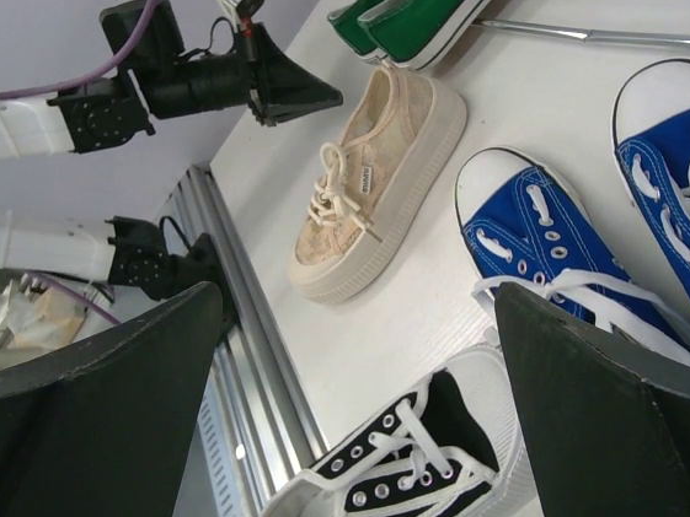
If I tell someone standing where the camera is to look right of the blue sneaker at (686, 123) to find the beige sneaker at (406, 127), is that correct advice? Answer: no
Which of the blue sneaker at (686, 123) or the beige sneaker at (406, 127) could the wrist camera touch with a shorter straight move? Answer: the blue sneaker
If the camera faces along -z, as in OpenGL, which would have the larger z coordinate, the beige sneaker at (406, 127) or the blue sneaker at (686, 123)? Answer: the blue sneaker
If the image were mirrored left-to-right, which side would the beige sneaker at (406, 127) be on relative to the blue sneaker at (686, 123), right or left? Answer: right
